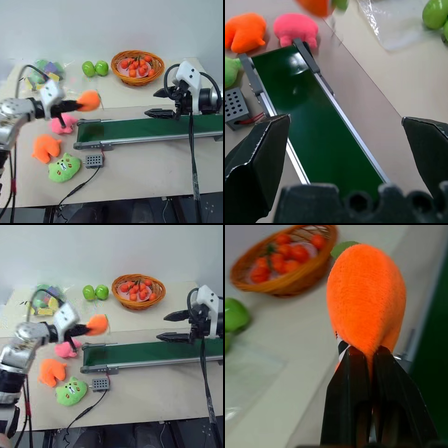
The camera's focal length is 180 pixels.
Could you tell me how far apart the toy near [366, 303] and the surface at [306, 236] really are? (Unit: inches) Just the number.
19.8
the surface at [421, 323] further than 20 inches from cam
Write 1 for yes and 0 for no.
0
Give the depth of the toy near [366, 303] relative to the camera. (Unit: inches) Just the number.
3.3
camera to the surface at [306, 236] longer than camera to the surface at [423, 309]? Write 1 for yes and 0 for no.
1
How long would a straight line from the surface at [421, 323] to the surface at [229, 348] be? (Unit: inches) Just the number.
14.7
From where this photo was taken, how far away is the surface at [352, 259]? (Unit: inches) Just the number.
3.6
